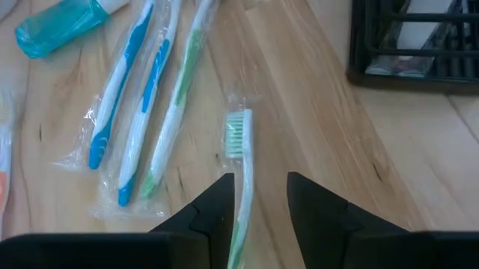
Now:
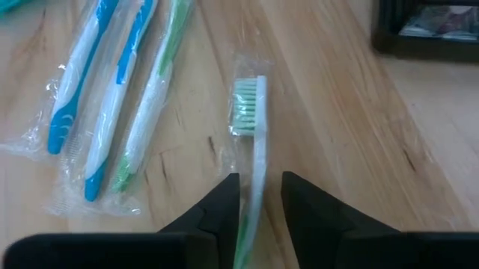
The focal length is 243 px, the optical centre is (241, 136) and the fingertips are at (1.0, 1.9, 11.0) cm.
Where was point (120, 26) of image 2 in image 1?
[143, 64]
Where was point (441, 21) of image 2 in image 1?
[393, 64]
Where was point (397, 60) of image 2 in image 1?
[367, 89]
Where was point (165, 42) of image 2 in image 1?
[180, 79]
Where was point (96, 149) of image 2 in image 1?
[127, 165]
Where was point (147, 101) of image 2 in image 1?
[167, 127]
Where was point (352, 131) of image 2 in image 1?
[331, 148]
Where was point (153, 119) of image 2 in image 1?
[171, 141]
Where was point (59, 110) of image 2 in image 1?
[97, 134]
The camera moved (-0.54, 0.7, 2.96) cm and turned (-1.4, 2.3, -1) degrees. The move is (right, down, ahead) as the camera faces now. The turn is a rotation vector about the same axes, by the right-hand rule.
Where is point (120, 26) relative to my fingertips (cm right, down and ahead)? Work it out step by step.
Same point in image 1: (143, 64)
Lens distortion: small
Without the rotation = (143, 64) rotated by (1.4, -2.3, 1) degrees = (132, 54)
Disparity in y = 54 − 26 = 28 px
Pixels from centre = 54 − 136 = -82 px
Depth = (focal length × move down − pixels from centre × move ahead) / disparity = (243 × 0.7 − (-82) × 2.96) / 28 = (170.1 − (-242.72)) / 28 = 412.82 / 28 = 14.7 cm
Right of the camera ≈ -7.4 cm
Down from the camera ≈ -6.8 cm
Offset = (right, down, depth) − fingertips = (-7.4, -6.8, 14.7) − (1.0, 1.9, 11.0) = (-8.4, -8.7, 3.7) cm
Would the fingertips close on that exact spot? no
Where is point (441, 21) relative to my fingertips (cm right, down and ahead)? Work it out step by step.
Same point in image 1: (393, 64)
Lens distortion: small
Without the rotation = (393, 64) rotated by (1.4, -2.3, 1) degrees = (382, 62)
Disparity in x = 382 − 441 = -59 px
Pixels from centre = 382 − 241 = 141 px
Depth = (focal length × move right − pixels from centre × move ahead) / disparity = (243 × (-0.54) − 141 × 2.96) / (-59) = (-131.22 − 417.36) / (-59) = -548.58 / (-59) = 9.3 cm
Right of the camera ≈ 7.8 cm
Down from the camera ≈ -4.5 cm
Offset = (right, down, depth) − fingertips = (7.8, -4.5, 9.3) − (1.0, 1.9, 11.0) = (6.8, -6.4, -1.7) cm
Would the fingertips close on that exact spot? no
